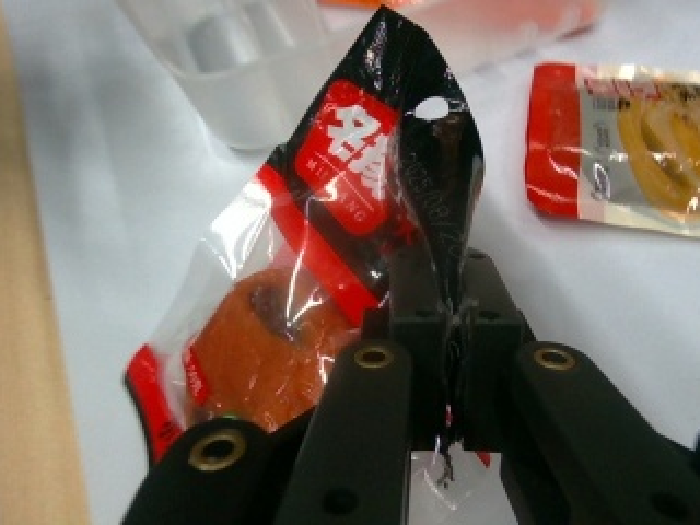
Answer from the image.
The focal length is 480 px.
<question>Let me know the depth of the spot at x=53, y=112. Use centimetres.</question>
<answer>26.8</answer>
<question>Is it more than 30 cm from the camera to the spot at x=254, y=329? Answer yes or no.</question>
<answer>no</answer>
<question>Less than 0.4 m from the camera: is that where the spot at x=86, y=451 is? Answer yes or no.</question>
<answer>yes</answer>
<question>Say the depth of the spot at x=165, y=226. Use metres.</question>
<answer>0.216</answer>
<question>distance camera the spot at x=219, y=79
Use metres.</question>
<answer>0.184</answer>
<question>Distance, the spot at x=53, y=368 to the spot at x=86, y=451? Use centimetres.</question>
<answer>5.4</answer>
